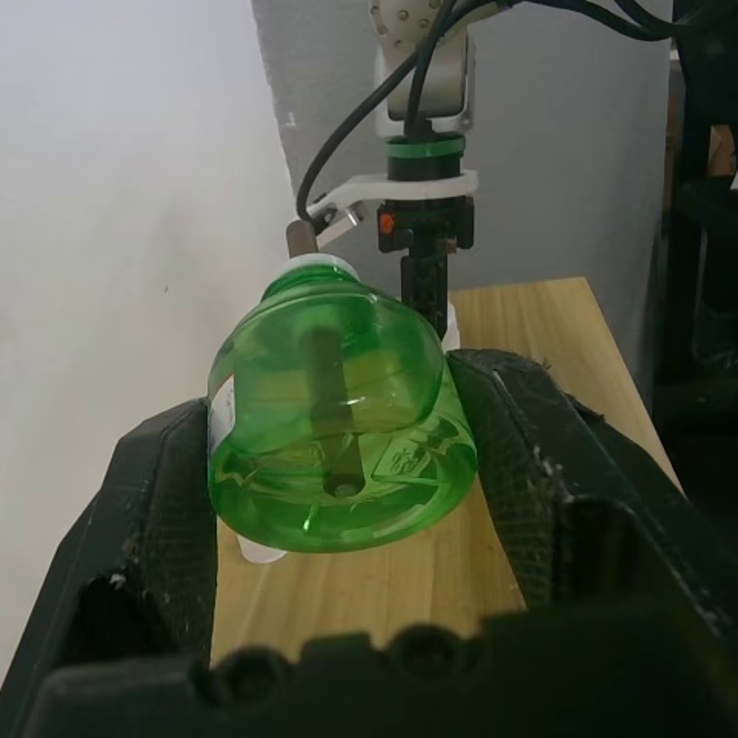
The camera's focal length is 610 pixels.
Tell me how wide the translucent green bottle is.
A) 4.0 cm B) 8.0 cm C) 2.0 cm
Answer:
A) 4.0 cm
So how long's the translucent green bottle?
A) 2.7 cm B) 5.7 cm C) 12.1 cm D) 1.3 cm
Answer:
B) 5.7 cm
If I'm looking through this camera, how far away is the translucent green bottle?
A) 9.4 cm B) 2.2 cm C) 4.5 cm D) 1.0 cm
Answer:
A) 9.4 cm
